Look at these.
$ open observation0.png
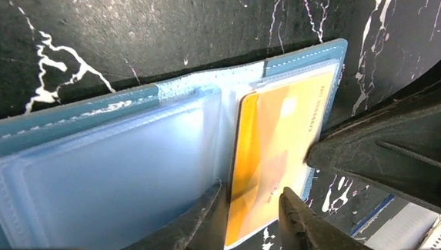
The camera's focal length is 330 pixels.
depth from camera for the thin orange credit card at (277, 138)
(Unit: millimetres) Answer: 155 mm
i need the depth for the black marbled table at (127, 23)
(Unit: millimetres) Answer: 94 mm
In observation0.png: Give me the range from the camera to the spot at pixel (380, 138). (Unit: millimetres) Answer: 160 mm
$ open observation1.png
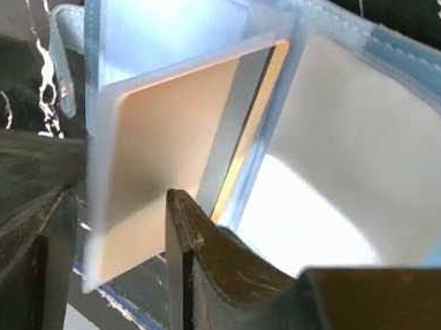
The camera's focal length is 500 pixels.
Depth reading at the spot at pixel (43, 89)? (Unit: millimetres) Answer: 235 mm
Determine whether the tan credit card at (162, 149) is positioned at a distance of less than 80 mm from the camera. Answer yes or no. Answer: no
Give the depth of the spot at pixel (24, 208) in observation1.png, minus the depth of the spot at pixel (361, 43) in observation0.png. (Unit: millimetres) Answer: -35 mm
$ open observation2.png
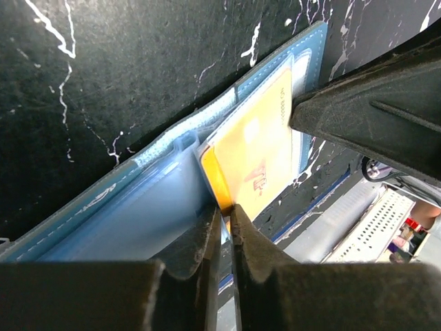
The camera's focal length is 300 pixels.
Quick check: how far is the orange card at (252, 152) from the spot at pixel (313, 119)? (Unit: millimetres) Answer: 34 mm
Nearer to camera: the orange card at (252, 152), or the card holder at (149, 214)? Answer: the card holder
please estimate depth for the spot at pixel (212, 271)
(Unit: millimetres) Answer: 88 mm
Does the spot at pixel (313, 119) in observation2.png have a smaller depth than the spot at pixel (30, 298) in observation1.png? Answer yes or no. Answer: no
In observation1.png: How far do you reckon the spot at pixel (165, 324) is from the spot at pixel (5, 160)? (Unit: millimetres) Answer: 195 mm
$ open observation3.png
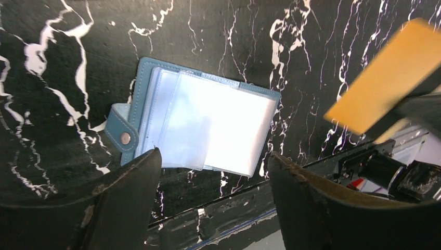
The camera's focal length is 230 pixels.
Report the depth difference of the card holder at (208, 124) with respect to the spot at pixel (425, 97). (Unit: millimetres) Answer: 77 mm
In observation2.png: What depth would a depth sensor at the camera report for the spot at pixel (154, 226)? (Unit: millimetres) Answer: 118 mm
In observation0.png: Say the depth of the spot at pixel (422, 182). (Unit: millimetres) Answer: 166 mm
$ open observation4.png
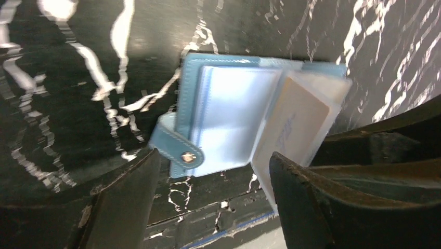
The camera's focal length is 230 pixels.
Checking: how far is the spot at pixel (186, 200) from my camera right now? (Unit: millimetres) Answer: 217 mm
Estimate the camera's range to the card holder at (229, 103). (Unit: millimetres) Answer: 163 mm
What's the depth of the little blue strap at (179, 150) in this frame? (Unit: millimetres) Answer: 160 mm
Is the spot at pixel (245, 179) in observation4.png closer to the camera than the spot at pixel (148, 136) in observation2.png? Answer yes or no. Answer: no
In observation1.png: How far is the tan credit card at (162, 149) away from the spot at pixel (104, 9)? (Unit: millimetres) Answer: 75 mm
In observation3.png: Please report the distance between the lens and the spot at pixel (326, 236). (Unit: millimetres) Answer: 68 mm
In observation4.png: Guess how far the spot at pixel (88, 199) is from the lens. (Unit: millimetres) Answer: 71 mm
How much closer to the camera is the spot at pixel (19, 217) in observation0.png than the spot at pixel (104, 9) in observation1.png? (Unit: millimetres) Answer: 83 mm
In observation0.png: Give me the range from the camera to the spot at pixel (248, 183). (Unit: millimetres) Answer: 157 mm
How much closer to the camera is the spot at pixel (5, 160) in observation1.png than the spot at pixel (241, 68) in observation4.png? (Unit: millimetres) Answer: 27 mm
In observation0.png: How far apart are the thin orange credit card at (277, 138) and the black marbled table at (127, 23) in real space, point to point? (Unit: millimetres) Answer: 86 mm
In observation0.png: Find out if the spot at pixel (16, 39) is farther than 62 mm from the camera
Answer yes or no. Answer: yes
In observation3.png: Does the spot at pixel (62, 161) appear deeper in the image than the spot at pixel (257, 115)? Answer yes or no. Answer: no
